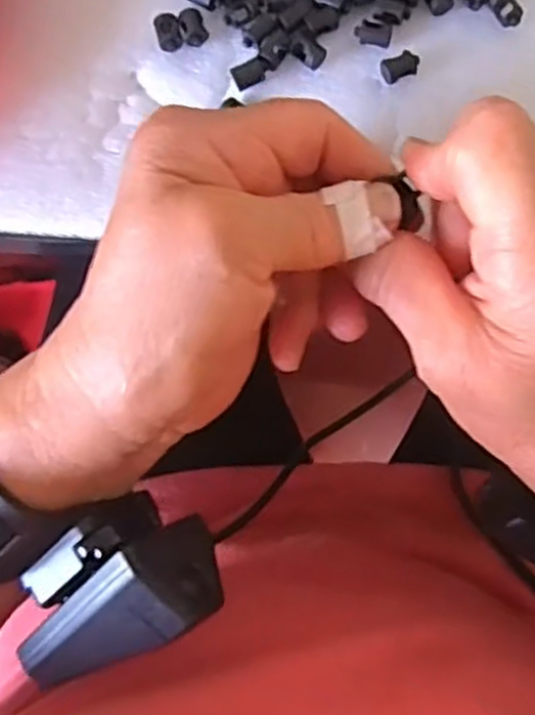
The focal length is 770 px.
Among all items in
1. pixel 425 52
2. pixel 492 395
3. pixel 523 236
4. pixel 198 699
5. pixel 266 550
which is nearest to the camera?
pixel 523 236

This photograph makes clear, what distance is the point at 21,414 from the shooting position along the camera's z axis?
22.1 centimetres

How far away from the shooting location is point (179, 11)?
0.297 meters

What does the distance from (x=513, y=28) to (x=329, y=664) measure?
9.65 inches

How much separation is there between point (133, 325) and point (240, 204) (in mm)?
43

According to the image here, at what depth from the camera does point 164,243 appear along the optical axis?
0.197 metres

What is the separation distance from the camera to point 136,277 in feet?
0.663

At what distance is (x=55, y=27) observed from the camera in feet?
0.981

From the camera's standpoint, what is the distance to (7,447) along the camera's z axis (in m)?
0.224

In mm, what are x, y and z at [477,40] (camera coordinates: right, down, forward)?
(84, -127, 291)

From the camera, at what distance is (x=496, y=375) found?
20.3 cm

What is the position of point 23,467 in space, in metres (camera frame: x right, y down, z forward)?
(-0.068, 0.030, 0.224)

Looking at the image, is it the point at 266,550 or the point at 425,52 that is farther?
the point at 266,550

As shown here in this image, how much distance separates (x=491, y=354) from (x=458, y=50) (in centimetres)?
15.2

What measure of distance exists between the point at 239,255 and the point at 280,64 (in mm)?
130

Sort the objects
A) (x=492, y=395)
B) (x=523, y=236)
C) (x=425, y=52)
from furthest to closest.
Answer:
(x=425, y=52) > (x=492, y=395) > (x=523, y=236)

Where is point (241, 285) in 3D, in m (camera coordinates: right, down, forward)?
(-0.007, -0.019, 0.203)

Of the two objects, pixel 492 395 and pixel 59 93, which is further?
pixel 59 93

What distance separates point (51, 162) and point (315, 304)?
0.121 metres

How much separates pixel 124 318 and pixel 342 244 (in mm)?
66

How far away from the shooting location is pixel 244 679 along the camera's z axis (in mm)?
257

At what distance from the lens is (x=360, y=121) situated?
293 mm

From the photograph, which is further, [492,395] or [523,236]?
[492,395]
